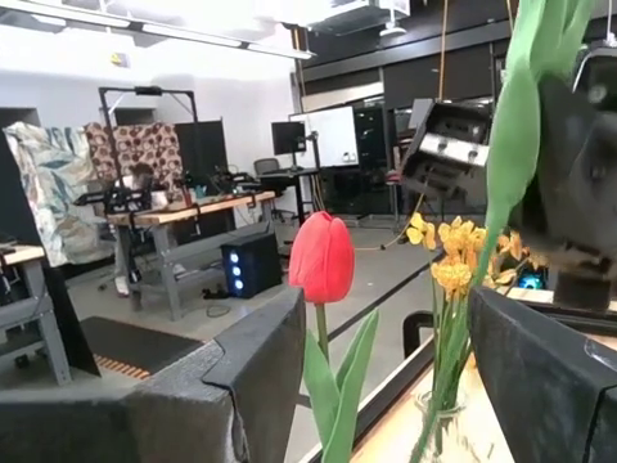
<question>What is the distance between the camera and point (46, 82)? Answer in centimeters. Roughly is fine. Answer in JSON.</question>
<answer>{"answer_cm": 503}</answer>
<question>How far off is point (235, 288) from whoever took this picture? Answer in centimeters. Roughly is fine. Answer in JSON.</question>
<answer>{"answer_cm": 367}</answer>
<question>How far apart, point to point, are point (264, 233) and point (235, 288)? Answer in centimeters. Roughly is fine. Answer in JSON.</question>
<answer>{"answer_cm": 54}</answer>
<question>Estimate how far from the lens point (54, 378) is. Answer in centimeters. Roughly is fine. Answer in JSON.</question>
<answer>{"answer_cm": 268}</answer>
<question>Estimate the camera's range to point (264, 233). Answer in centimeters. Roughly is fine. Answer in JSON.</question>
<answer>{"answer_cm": 377}</answer>
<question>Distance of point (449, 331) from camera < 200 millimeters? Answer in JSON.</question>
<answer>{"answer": false}</answer>
